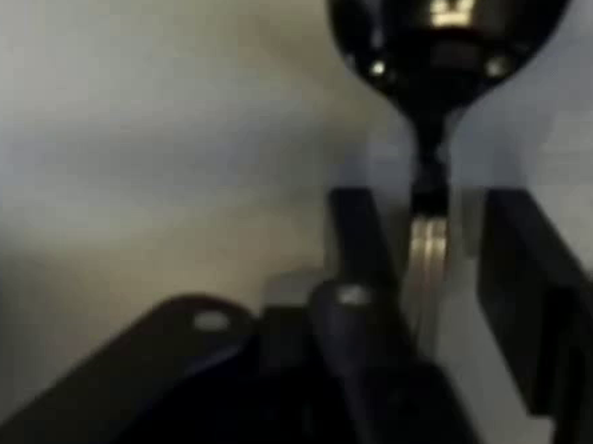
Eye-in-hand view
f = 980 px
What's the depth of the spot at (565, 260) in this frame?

Somewhere near 14.4 centimetres.

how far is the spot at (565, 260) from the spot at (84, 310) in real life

Estimated: 9.0 centimetres.

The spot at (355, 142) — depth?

It's about 16.3 centimetres away.

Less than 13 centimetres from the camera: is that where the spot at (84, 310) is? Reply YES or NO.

NO

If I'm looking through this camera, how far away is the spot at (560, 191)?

Its depth is about 17.0 centimetres.

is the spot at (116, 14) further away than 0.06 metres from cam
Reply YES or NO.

YES

